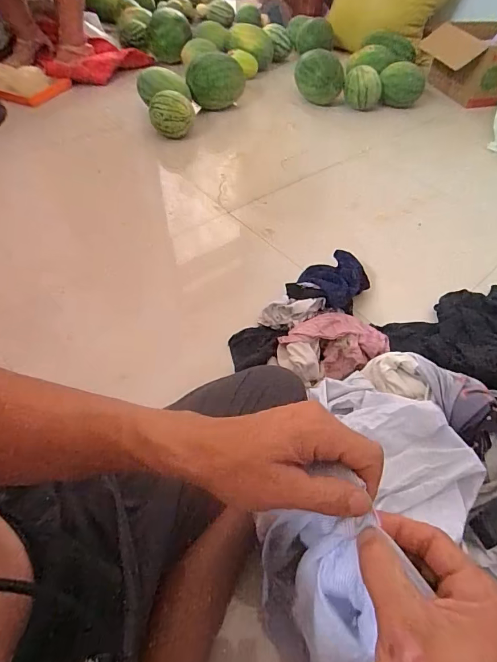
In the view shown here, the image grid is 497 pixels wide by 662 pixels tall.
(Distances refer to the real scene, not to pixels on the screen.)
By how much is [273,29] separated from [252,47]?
0.139 metres

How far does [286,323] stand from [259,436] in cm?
54.0

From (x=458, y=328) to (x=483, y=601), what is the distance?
2.151 ft

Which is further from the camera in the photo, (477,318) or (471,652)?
(477,318)

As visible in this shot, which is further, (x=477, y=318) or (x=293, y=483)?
(x=477, y=318)

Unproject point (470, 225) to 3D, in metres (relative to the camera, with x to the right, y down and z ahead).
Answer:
(0.627, -0.298, 1.012)

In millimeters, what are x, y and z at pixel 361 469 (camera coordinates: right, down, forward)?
(76, 89, 257)

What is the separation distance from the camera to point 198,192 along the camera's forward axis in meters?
1.154

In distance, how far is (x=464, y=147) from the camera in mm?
1248

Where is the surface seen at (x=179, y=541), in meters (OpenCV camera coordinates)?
(-0.077, 0.244, 0.494)

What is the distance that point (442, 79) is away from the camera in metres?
1.432

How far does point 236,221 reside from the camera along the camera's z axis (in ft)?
3.384

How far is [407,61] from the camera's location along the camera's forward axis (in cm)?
139.2

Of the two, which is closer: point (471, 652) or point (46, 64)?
point (471, 652)

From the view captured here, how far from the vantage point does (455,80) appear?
142.5 cm

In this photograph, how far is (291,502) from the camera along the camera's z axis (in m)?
0.245

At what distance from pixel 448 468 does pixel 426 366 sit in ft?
0.561

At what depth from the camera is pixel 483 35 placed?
1.357 metres

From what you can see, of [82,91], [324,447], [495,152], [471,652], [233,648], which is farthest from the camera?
[82,91]

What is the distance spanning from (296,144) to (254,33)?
0.735 meters

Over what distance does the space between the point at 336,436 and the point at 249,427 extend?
0.061 metres

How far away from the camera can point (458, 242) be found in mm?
983

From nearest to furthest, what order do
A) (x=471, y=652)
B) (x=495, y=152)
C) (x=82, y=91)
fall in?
(x=471, y=652) → (x=495, y=152) → (x=82, y=91)
